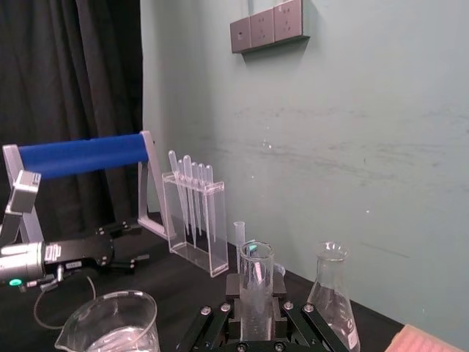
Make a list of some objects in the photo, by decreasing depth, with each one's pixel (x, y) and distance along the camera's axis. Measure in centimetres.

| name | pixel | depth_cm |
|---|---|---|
| black curtain | [70, 70] | 100.8 |
| wall power socket | [261, 23] | 78.7 |
| wall power socket | [291, 17] | 71.8 |
| clear test tube rack | [204, 245] | 70.7 |
| glass beaker | [328, 293] | 36.5 |
| glass beaker | [124, 321] | 34.6 |

